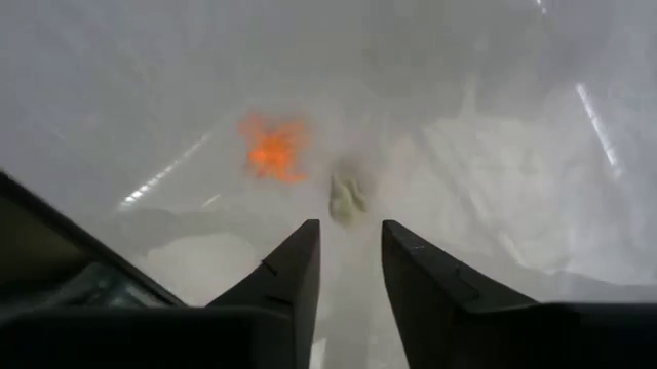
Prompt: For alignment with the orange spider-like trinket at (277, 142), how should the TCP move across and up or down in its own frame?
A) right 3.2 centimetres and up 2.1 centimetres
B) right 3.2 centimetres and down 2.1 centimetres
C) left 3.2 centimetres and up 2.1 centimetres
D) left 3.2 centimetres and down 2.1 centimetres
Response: C

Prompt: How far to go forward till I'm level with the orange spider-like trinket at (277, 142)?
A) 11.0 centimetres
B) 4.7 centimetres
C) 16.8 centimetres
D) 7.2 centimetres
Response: B

